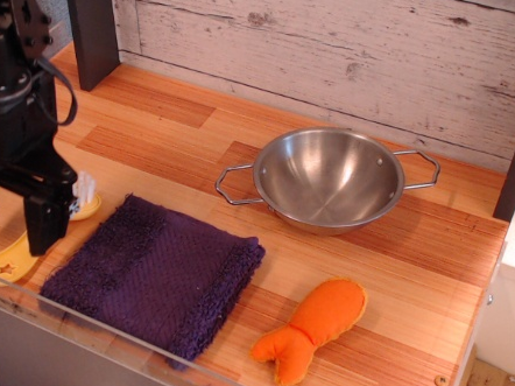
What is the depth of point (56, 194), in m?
0.410
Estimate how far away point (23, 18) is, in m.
0.356
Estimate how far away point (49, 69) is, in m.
0.405
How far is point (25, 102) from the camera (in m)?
0.394
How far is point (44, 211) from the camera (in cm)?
40.7
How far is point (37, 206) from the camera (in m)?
0.406
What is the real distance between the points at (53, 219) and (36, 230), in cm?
1.3
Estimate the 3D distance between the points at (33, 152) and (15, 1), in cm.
9.6
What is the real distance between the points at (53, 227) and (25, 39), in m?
0.124
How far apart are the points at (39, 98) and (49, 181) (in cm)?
4.7
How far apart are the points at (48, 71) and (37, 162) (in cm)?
5.2
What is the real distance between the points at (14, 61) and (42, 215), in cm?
8.8
